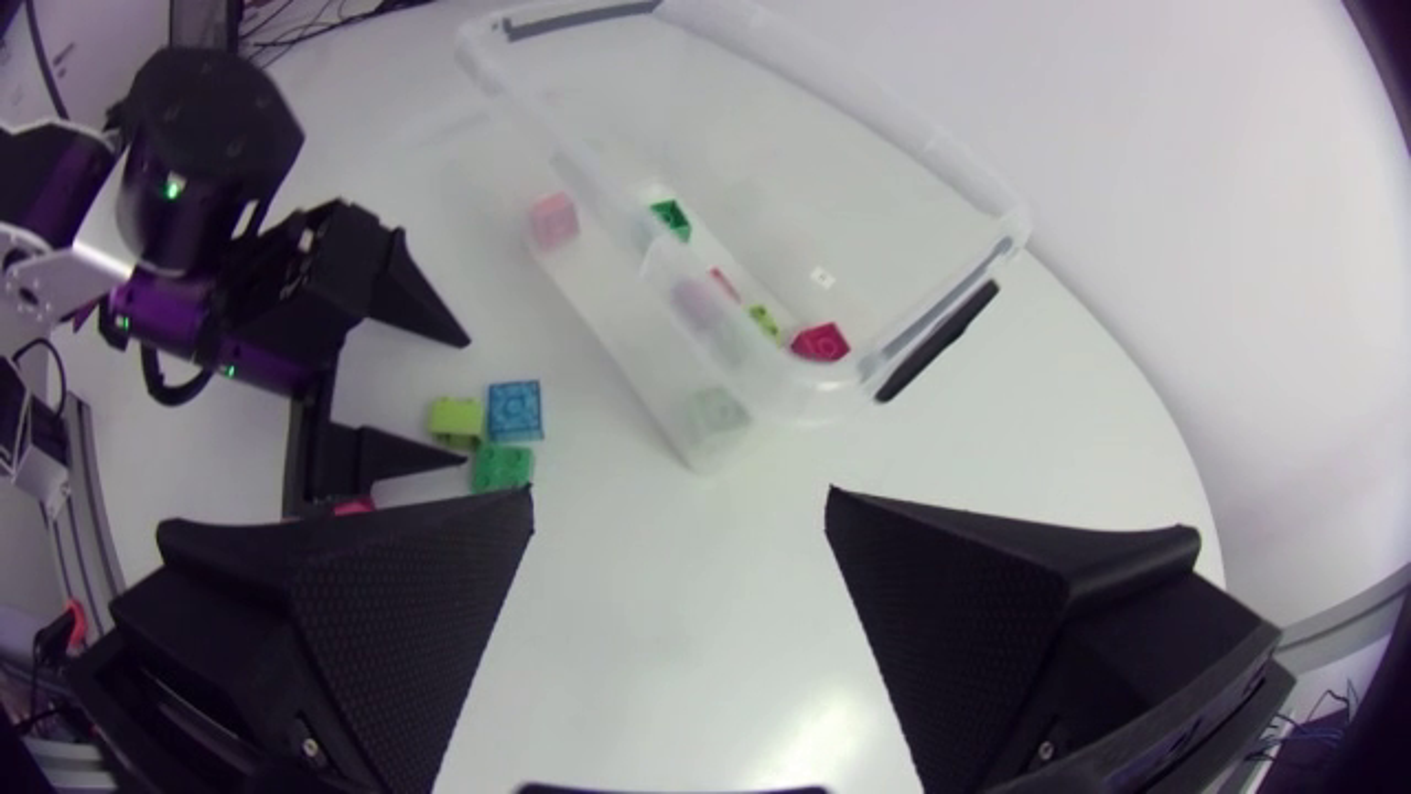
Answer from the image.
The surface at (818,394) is 17.4 centimetres above the table.
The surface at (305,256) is 17.3 centimetres above the table.
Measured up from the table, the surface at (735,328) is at 17.8 centimetres.
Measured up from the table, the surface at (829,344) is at 2.4 centimetres.
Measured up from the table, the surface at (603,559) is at 0.0 centimetres.
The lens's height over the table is 28.8 centimetres.
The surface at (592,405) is 0.0 centimetres above the table.
